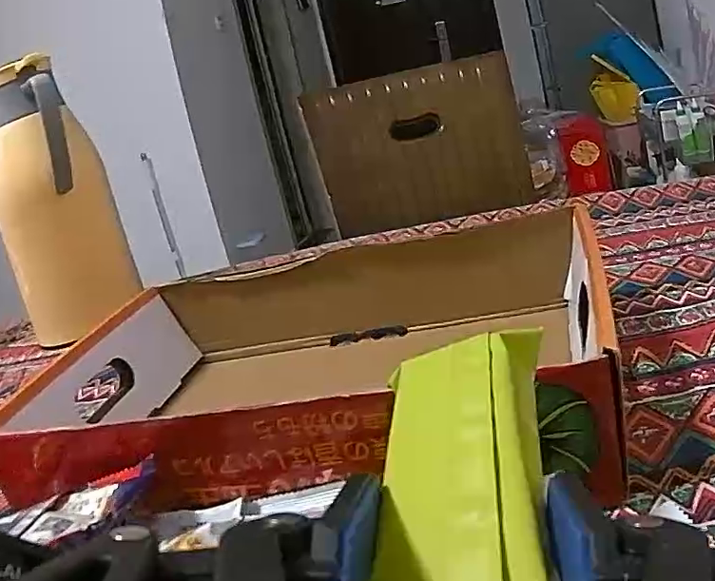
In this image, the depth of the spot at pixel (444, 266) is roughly 48 cm.
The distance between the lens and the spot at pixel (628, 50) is 245 cm.
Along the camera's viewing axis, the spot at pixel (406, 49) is 474 cm out.
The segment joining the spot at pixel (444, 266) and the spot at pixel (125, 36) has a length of 277 cm.
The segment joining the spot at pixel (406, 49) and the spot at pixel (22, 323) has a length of 428 cm.
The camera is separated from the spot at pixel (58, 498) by 29 cm.
